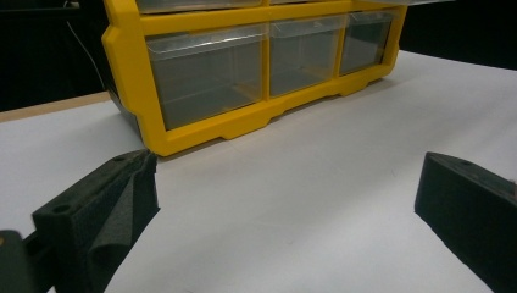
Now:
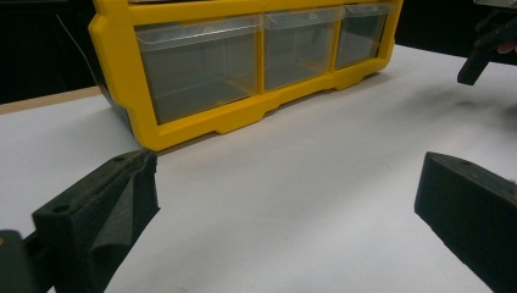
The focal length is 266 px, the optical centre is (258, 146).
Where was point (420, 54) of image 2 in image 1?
[424, 60]
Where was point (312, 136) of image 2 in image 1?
[317, 141]
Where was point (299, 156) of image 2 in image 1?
[304, 162]
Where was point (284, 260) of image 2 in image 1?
[289, 264]
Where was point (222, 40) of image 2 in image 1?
[229, 49]
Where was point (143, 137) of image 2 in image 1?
[151, 142]
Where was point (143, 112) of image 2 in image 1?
[152, 119]
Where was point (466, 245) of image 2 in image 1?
on the gripper
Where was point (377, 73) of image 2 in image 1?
[381, 79]
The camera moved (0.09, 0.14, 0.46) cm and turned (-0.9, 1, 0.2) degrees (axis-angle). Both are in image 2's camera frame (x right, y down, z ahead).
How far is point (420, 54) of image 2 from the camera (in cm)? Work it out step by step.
Match in image 1: (424, 60)
Lens distortion: small
With the camera's turn undone = (424, 60) rotated by (0.9, -1, -0.2) degrees = (418, 56)
Disparity in x = 418 - 420 = -2 px, too small to triangulate
Depth ~ 53.9 cm
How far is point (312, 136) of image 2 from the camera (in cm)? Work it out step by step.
Match in image 1: (317, 141)
Lens distortion: small
With the camera's turn undone = (317, 141) rotated by (0.9, -1, -0.2) degrees = (312, 137)
Disparity in y = 137 - 136 = 1 px, too small to triangulate
Depth ~ 27.3 cm
